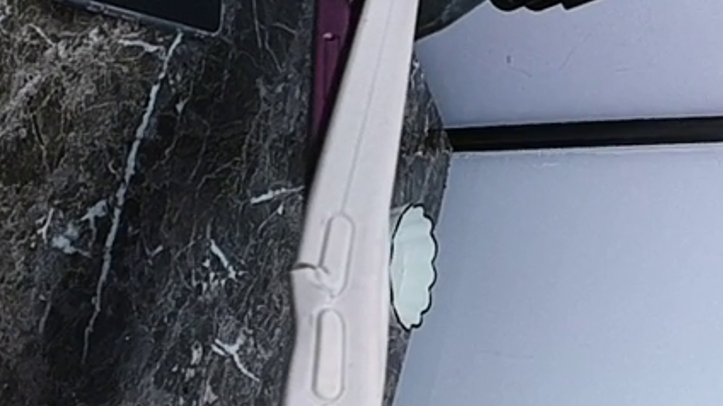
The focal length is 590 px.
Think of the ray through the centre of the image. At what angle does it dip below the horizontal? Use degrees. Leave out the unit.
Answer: 26
